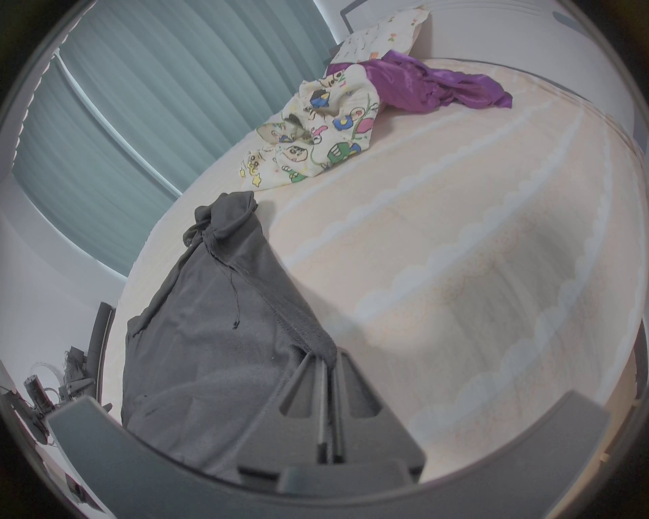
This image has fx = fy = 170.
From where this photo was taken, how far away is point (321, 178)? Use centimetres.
Roughly 21.1 cm.
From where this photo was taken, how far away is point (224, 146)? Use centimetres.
Roughly 115.0 cm.
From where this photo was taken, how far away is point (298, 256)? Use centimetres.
Roughly 16.0 cm.
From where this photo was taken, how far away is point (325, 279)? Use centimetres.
Roughly 13.5 cm.
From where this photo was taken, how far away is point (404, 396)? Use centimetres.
Roughly 7.4 cm.
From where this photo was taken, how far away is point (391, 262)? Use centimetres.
Roughly 11.8 cm.
